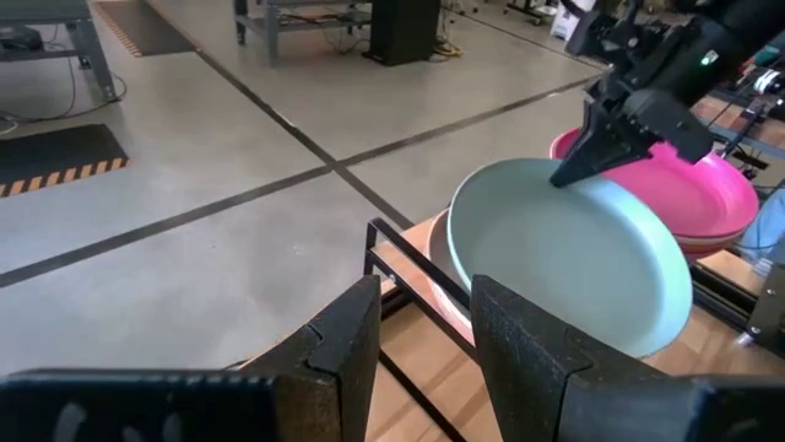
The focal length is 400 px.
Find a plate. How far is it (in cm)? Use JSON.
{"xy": [573, 243], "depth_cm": 34.3}
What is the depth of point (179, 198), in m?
1.882
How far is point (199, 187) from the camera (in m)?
1.969
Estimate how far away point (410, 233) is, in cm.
36.9
